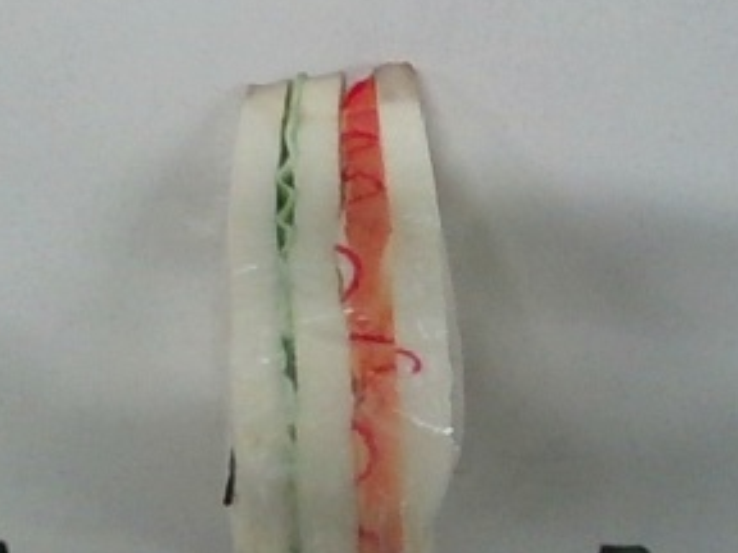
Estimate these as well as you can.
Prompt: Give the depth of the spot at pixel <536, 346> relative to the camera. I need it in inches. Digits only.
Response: 11.4

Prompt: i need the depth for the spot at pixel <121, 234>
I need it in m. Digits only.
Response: 0.282

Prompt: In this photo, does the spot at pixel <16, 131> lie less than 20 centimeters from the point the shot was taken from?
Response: No.

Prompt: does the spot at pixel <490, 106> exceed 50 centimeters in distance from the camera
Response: No.

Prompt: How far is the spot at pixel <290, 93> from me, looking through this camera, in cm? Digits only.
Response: 25.9

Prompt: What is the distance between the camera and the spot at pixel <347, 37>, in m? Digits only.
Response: 0.267

